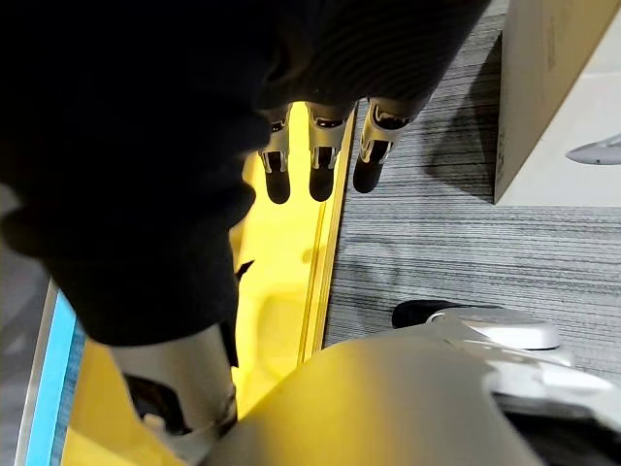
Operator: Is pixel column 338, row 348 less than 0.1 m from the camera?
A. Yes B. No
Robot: A
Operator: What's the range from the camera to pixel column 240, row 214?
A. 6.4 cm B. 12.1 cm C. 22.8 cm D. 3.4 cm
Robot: A
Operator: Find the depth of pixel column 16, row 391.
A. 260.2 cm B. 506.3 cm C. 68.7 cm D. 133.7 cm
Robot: C
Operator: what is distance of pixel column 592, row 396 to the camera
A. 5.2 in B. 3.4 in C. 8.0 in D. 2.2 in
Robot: A
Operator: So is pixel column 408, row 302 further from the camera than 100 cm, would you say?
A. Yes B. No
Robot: B
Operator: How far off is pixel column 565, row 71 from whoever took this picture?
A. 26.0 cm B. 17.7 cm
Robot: A
